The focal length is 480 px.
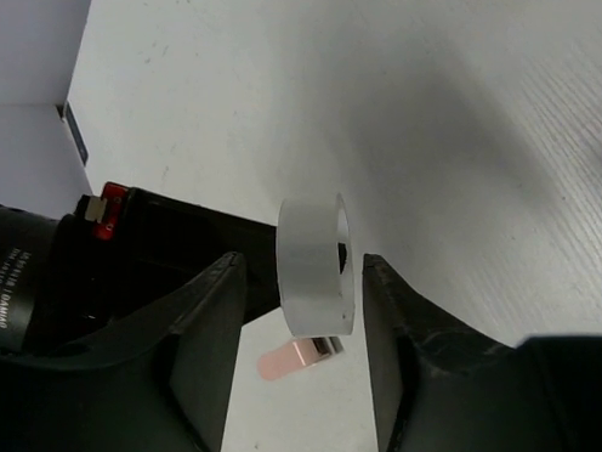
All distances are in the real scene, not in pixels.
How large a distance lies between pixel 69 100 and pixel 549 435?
841 millimetres

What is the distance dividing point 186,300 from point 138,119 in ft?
1.734

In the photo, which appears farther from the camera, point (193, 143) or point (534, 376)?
point (193, 143)

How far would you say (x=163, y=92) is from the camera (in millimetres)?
526

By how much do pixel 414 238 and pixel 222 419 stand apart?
21.1 cm

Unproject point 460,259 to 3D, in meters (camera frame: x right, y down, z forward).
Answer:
(0.097, 0.020, 0.287)

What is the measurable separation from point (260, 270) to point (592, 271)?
169 mm

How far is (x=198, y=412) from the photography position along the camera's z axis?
0.103 m

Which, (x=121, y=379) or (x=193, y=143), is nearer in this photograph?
(x=121, y=379)

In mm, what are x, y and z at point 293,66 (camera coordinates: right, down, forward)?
(-6, -124, 366)

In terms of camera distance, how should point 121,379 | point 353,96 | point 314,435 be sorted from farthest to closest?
1. point 314,435
2. point 353,96
3. point 121,379

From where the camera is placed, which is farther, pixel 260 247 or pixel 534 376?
pixel 260 247

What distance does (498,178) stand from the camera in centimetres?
26.0

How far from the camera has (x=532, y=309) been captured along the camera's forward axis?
260 millimetres

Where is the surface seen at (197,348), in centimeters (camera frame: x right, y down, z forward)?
(-2.2, 2.6, 10.2)

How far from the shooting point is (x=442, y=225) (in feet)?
0.960

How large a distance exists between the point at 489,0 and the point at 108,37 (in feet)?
1.691

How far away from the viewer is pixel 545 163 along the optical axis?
239 millimetres

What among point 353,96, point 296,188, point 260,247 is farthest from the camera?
point 296,188

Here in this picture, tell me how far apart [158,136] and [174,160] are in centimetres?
4.2

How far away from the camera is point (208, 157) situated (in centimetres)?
48.0

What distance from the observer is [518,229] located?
0.842 ft

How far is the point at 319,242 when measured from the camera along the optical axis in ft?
0.506
